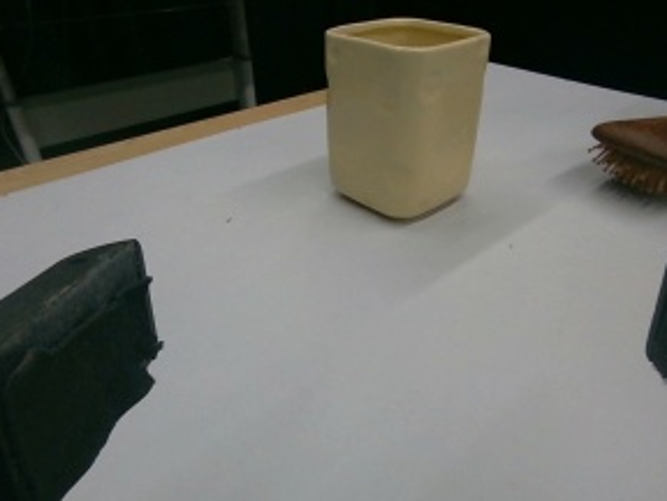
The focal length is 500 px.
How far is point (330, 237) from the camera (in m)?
0.324
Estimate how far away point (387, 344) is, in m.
0.244
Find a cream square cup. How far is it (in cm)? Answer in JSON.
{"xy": [404, 63], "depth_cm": 27.5}
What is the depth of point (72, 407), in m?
0.071
